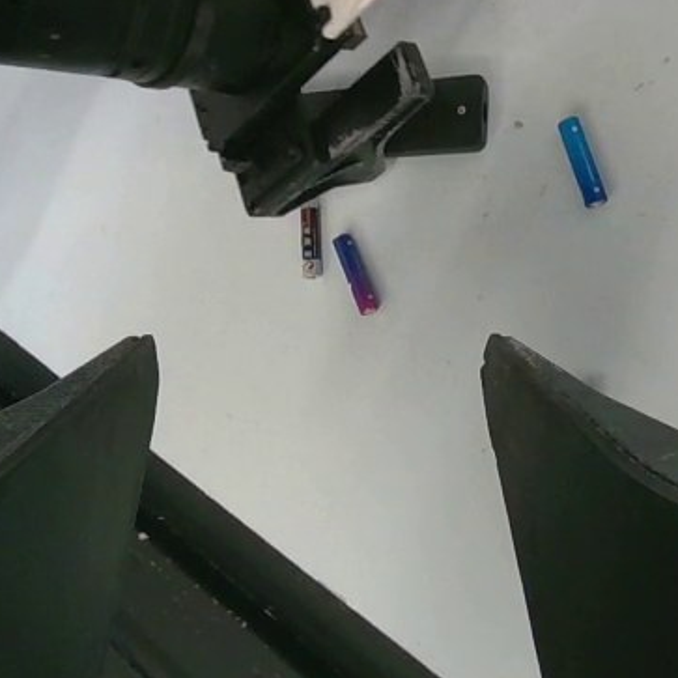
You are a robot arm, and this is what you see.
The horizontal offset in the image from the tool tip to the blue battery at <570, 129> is 11.5 cm to the right.
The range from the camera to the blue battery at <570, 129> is 33.7 cm.
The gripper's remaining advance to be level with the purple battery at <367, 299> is 13.9 cm.
